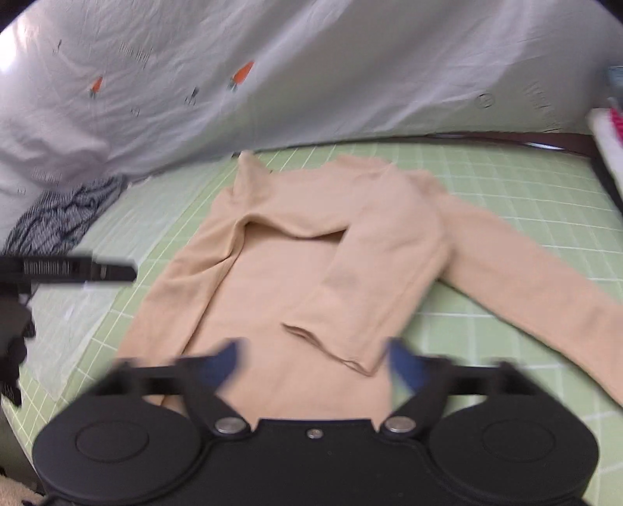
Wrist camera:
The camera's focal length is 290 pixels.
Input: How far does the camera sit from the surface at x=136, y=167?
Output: Maybe 0.634m.
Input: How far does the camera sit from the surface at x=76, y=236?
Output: Maybe 0.498m.
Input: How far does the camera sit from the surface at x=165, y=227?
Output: Maybe 0.423m.
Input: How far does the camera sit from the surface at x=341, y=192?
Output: Maybe 0.372m.
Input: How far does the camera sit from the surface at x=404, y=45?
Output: Maybe 0.345m.
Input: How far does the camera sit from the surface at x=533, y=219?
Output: Maybe 0.271m.
